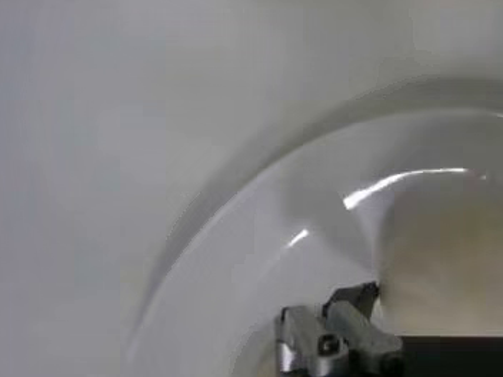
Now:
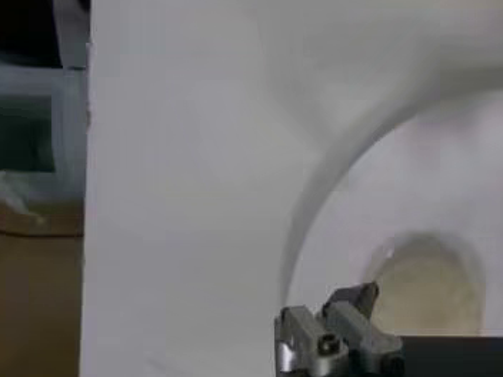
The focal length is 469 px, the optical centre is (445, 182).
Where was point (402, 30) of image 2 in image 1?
[300, 34]
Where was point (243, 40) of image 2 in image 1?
[87, 54]
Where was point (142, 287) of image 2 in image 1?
out of view
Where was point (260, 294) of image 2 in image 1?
out of view
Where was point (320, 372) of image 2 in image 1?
on the gripper
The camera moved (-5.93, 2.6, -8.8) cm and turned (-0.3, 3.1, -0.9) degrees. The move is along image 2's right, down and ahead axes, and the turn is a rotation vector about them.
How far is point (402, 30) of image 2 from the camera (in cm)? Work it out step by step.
Match in image 1: (300, 34)
Lens distortion: small
Corrected for the turn = (300, 34) rotated by (0.3, -3.1, 0.9) degrees = (274, 26)
Parallax in x = 274 − 402 = -128 px
Pixels from centre = 274 − 445 = -171 px
Depth = (focal length × move right − pixels from centre × move ahead) / parallax = (469 × (-5.93) − (-171) × (-8.8)) / (-128) = (-2781.17 − 1504.8) / (-128) = -4285.97 / (-128) = 33.5 cm
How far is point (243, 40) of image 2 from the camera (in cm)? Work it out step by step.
Match in image 1: (87, 54)
Lens distortion: small
Corrected for the turn = (87, 54) rotated by (0.3, -3.1, 0.9) degrees = (47, 40)
Parallax in x = 47 − 243 = -196 px
Pixels from centre = 47 − 445 = -398 px
Depth = (focal length × move right − pixels from centre × move ahead) / parallax = (469 × (-5.93) − (-398) × (-8.8)) / (-196) = (-2781.17 − 3502.4) / (-196) = -6283.57 / (-196) = 32.1 cm
